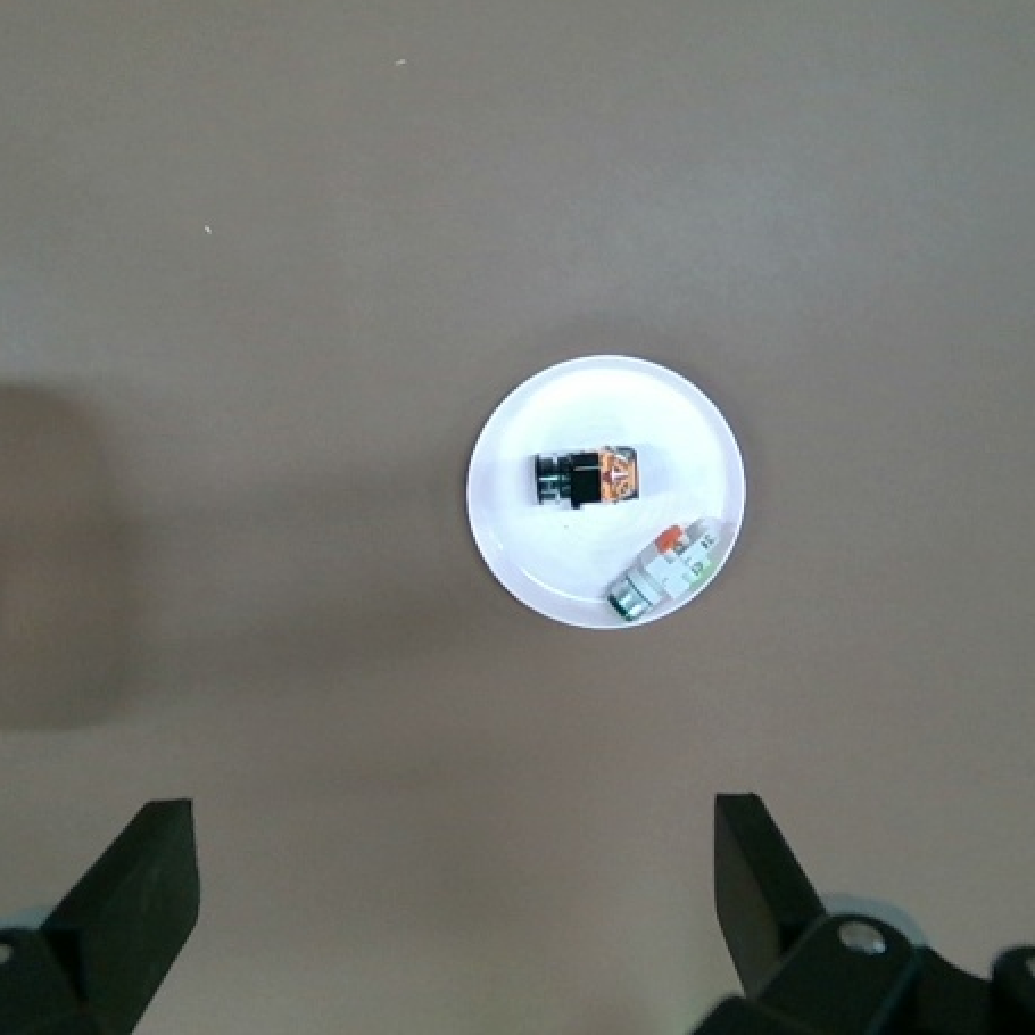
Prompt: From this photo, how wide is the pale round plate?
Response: 7 inches

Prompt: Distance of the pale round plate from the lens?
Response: 24 inches

